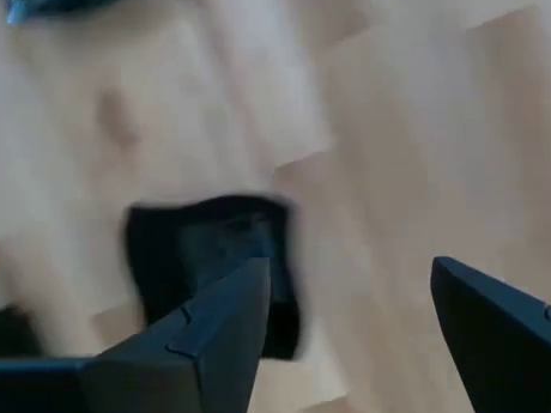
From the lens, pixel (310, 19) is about 19.9 cm away.
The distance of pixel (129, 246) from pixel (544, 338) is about 22.3 cm.
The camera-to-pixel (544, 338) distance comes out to 5.7 cm.
